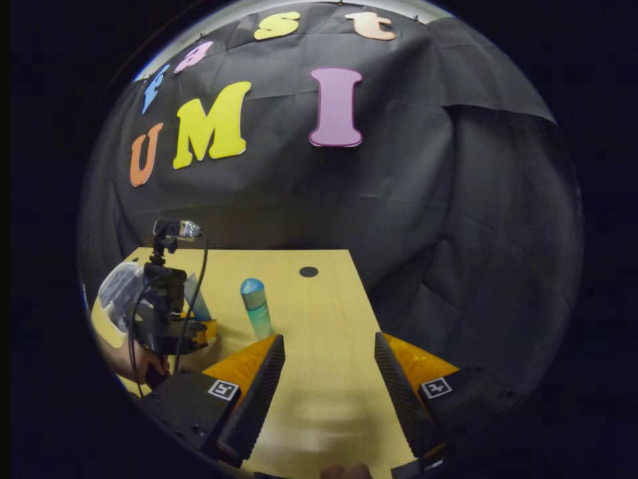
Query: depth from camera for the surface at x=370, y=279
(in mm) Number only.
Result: 803
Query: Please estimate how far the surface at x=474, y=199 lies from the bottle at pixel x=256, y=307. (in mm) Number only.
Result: 767
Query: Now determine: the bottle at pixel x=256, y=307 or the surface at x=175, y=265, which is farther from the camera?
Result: surface at x=175, y=265
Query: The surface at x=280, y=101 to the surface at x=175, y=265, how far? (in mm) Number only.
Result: 737
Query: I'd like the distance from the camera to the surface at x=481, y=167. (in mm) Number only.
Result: 520
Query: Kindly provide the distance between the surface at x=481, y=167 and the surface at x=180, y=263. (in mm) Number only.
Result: 1160
